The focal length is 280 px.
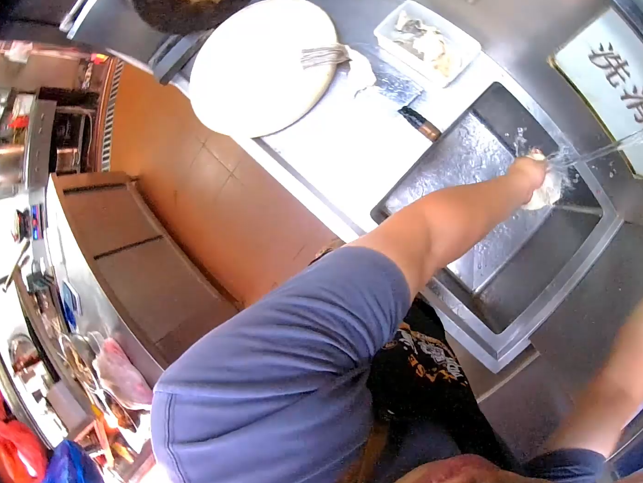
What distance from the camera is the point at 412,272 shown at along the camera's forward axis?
10.16 inches

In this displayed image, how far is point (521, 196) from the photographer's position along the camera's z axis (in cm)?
36.5

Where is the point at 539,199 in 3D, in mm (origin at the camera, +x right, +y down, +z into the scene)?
(430, -91, 440)

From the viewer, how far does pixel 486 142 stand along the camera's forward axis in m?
0.739

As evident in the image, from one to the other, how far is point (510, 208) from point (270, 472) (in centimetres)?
43.3

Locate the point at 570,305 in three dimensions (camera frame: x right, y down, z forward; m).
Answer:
(0.592, 0.154, 0.472)

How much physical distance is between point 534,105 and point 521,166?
10.18 inches

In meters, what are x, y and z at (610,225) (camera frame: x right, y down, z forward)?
(0.710, -0.049, 0.427)

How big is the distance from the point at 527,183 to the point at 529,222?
0.491m

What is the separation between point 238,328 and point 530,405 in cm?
72.5

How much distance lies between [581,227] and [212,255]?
1814 mm

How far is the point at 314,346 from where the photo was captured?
0.167 meters

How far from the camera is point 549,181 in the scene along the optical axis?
1.385 ft

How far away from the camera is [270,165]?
2.083ft

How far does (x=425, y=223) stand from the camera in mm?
295

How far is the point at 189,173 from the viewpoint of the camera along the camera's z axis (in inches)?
59.23

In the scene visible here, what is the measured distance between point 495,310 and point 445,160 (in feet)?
1.568

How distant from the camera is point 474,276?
81.7cm
